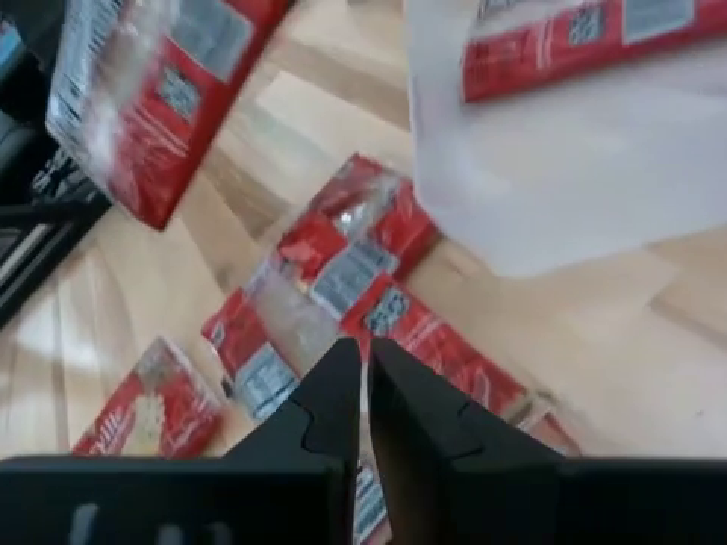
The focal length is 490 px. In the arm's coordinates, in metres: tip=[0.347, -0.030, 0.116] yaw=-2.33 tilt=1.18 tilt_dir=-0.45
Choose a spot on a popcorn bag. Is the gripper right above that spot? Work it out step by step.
Popcorn bag: pixel (165, 77)
Where the gripper would land: (541, 498)
Offset right in the picture ~ -0.076 m
Offset up in the picture ~ 0.163 m
Picture right, in the arm's axes = (cos(yaw), sin(yaw)) = (cos(-2.33), sin(-2.33)) = (-0.688, -0.725)
Picture up, in the arm's axes = (-sin(yaw), cos(yaw)) = (0.725, -0.688)
Move = offset right * picture right + offset up * picture up = -0.076 * (-0.688, -0.725) + 0.163 * (0.725, -0.688) = (0.170, -0.057) m
Target = tip + move = (0.347, -0.030) + (0.170, -0.057) = (0.517, -0.087) m
Distance to move = sqrt(0.170**2 + (-0.057)**2) = 0.179 m
Lined up (within 0.02 m)? 0.179 >= 0.02, so no
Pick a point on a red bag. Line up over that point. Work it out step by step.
Red bag: pixel (542, 40)
Where the gripper would land: (541, 498)
Offset right in the picture ~ 0.080 m
Offset up in the picture ~ 0.231 m
Picture right, in the arm's axes = (cos(yaw), sin(yaw)) = (cos(-2.33), sin(-2.33)) = (-0.688, -0.725)
Picture up, in the arm's axes = (-sin(yaw), cos(yaw)) = (0.725, -0.688)
Move = offset right * picture right + offset up * picture up = 0.080 * (-0.688, -0.725) + 0.231 * (0.725, -0.688) = (0.112, -0.217) m
Target = tip + move = (0.347, -0.030) + (0.112, -0.217) = (0.459, -0.247) m
Distance to move = sqrt(0.112**2 + (-0.217)**2) = 0.244 m
Lined up to begin with (within 0.02 m)? 0.244 >= 0.02, so no
